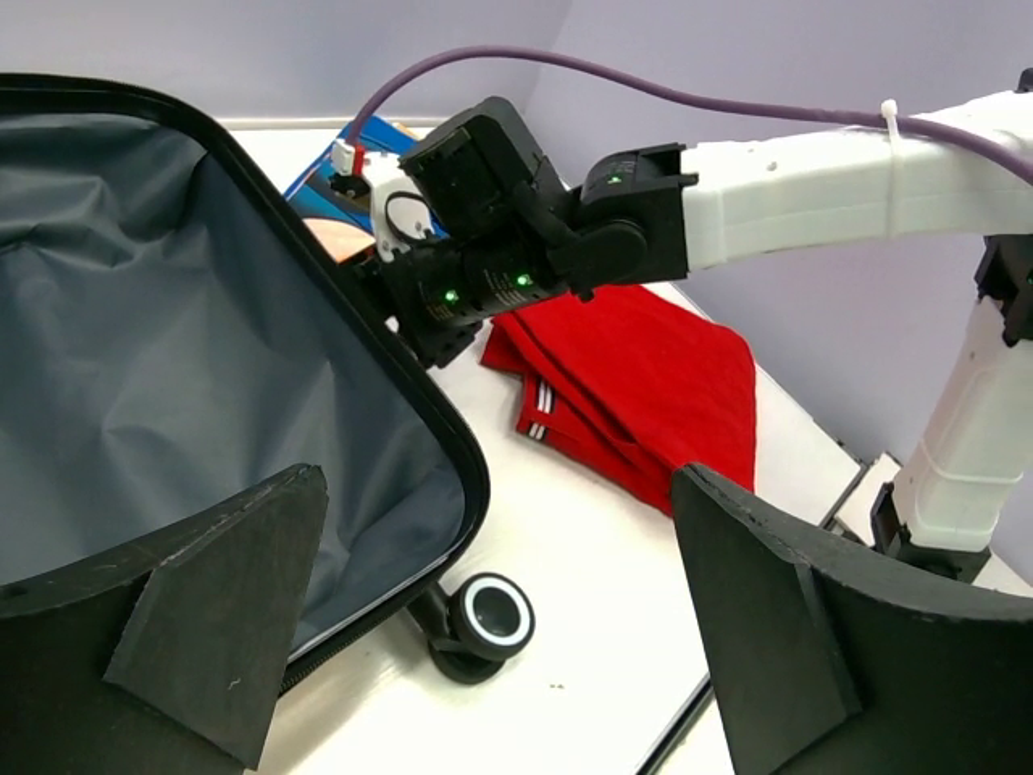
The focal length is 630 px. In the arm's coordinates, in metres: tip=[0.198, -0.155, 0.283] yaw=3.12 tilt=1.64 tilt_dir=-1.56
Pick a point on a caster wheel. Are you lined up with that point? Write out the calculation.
Caster wheel: pixel (493, 614)
Spot straight below the gripper: (296, 758)
Error right in the picture ≈ 0.094 m
Error up in the picture ≈ 0.081 m
Picture right, in the arm's axes = (cos(yaw), sin(yaw)) = (cos(3.12), sin(3.12)) = (-1.000, 0.022)
Picture up, in the arm's axes = (-sin(yaw), cos(yaw)) = (-0.022, -1.000)
Move = error right × picture right + error up × picture up = 0.094 × (-1.000, 0.022) + 0.081 × (-0.022, -1.000) = (-0.096, -0.079) m
Target = tip + move = (0.198, -0.155) + (-0.096, -0.079) = (0.102, -0.234) m
Length of the move = √((-0.096)² + (-0.079)²) = 0.124 m
Lined up (within 0.02 m)? 0.124 ≥ 0.02, so no
